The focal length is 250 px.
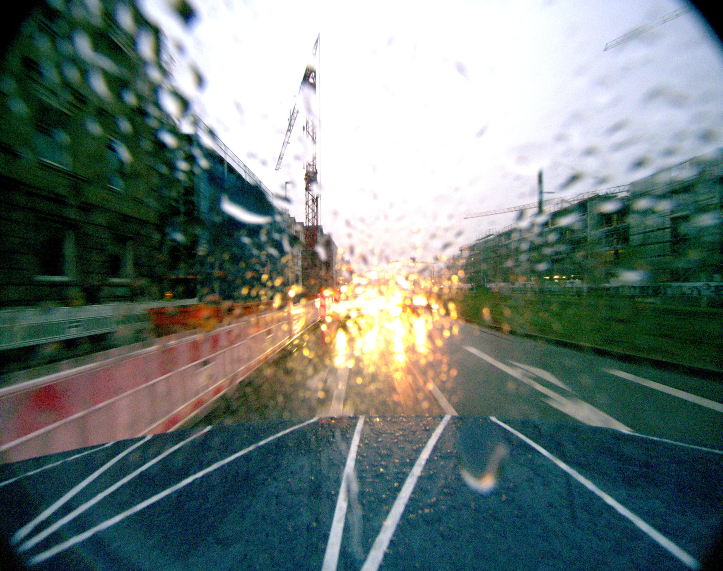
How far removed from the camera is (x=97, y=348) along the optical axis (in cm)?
701

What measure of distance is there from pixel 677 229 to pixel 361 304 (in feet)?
182

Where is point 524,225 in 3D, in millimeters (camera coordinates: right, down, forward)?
(46304, -18033, 72705)

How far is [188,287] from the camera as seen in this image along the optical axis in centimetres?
1425

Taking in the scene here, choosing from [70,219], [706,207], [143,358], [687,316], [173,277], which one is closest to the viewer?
[143,358]

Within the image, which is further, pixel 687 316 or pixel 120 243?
pixel 687 316

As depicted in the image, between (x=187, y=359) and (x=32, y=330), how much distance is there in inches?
240

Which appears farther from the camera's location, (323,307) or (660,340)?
(323,307)

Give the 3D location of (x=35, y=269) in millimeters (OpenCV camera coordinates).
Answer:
(-9558, -552, 7420)

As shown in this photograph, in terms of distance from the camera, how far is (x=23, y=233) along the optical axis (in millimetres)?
7068

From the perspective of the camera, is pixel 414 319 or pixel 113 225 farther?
pixel 414 319

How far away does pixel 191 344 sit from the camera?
5474 millimetres

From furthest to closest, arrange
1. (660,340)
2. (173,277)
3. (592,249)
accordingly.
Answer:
(592,249) > (173,277) > (660,340)

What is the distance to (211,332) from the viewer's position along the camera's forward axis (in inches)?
208

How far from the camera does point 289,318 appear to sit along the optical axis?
6.72 metres

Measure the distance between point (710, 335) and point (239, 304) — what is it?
75.0ft

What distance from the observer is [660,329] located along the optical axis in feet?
30.1

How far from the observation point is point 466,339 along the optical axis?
25.9ft

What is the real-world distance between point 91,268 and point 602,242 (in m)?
73.0

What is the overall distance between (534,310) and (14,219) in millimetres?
24106

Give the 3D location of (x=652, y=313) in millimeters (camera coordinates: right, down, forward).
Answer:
(17545, 1522, 15372)

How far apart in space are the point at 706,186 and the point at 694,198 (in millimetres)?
1662

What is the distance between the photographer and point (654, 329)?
8.94 m
